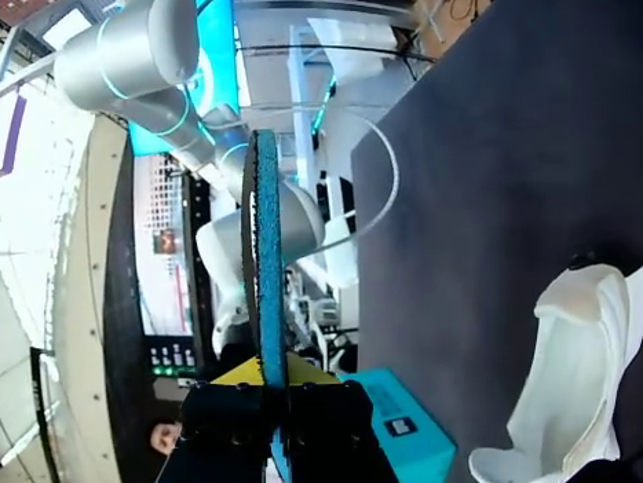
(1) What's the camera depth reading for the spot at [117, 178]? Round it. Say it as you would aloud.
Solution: five hundred twenty-nine centimetres
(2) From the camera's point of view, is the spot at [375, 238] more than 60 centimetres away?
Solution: yes
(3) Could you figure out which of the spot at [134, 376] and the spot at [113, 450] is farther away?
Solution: the spot at [134, 376]
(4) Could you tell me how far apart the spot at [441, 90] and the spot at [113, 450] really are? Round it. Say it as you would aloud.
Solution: seven hundred thirty-four centimetres
